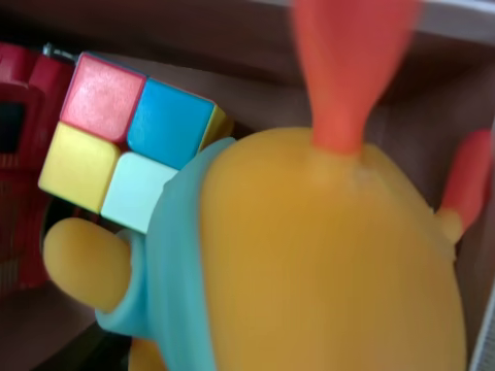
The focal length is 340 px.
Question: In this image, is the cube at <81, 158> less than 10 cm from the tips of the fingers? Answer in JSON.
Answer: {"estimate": true}

